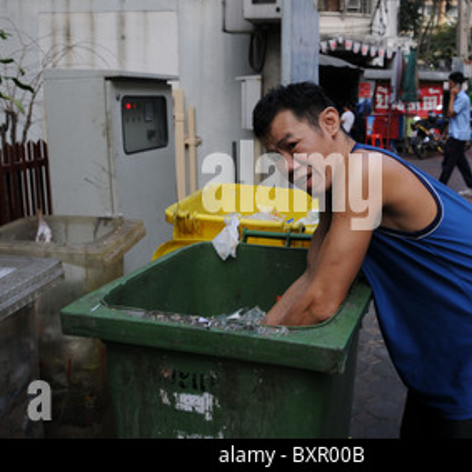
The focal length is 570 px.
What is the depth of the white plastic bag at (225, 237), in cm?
247.5
